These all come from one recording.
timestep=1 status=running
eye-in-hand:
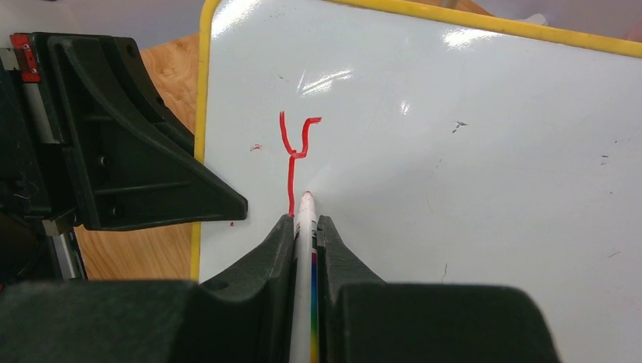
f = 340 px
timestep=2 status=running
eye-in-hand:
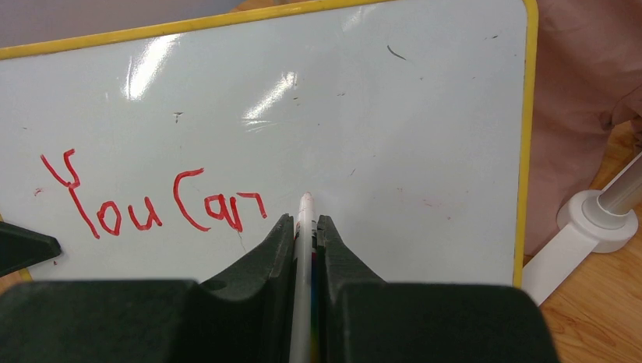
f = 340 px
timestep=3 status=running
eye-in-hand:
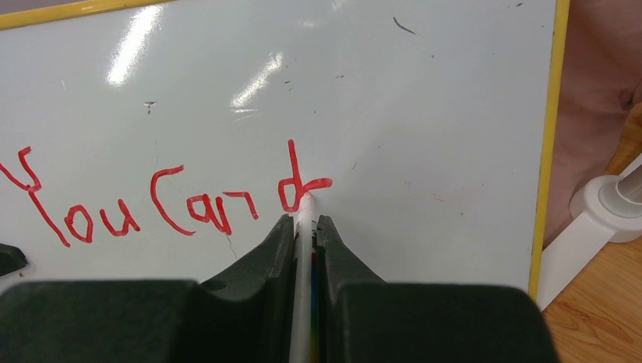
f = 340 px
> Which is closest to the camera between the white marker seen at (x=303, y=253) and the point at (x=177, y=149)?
the white marker seen at (x=303, y=253)
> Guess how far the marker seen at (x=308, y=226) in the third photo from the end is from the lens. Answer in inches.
approx. 5.6 inches
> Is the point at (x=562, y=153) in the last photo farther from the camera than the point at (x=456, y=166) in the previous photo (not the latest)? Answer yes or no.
yes
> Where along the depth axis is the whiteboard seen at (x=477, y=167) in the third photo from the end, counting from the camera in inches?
approx. 6.8 inches
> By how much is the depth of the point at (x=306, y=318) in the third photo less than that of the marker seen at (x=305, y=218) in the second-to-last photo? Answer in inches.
2.1 inches
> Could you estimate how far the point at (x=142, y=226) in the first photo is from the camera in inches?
approx. 7.4 inches
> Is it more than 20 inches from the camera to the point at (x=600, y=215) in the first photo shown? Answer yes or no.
no
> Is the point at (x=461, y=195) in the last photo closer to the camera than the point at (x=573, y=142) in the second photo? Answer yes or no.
yes
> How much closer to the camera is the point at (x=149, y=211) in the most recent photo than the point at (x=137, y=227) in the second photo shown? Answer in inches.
1.2 inches
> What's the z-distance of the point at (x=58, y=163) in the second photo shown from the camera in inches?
approx. 8.2 inches
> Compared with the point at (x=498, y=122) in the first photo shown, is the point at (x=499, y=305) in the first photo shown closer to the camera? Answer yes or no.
yes
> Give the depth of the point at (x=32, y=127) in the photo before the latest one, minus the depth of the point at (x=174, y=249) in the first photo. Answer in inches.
-5.6 inches
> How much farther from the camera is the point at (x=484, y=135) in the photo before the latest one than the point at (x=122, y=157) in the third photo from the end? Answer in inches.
1.1 inches
